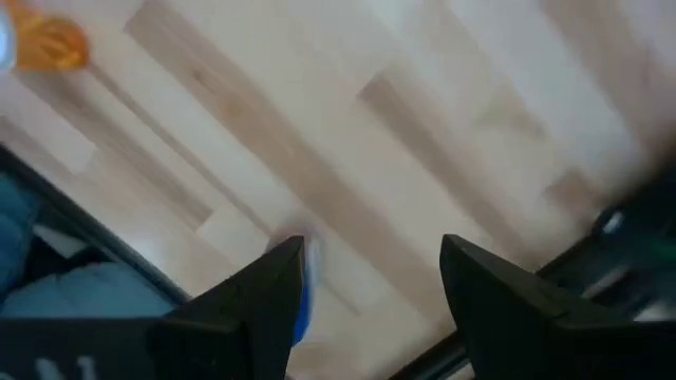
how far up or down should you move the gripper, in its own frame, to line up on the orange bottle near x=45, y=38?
up 73 millimeters
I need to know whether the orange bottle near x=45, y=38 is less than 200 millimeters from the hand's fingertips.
no
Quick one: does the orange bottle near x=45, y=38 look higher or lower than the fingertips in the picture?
higher
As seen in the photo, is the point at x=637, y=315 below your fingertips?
yes
